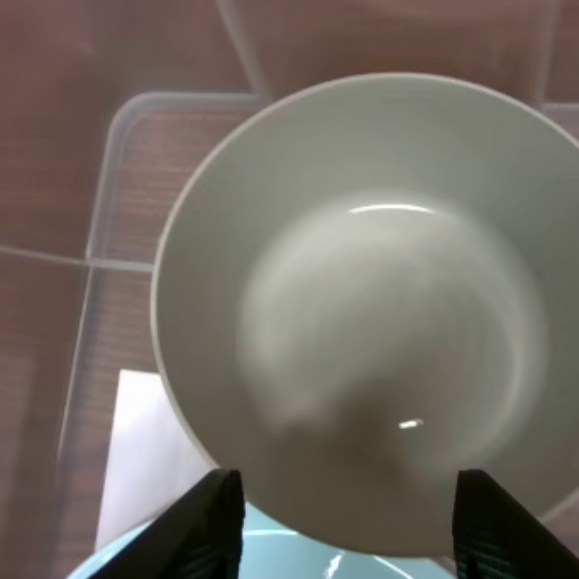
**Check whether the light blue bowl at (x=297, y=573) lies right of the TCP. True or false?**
False.

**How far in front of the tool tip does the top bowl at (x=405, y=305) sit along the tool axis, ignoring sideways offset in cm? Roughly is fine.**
11

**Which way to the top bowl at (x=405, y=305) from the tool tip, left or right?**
right

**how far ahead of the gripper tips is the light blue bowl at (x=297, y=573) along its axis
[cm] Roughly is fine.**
7

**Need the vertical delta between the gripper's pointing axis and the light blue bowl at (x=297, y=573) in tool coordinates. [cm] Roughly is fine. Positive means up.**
-10

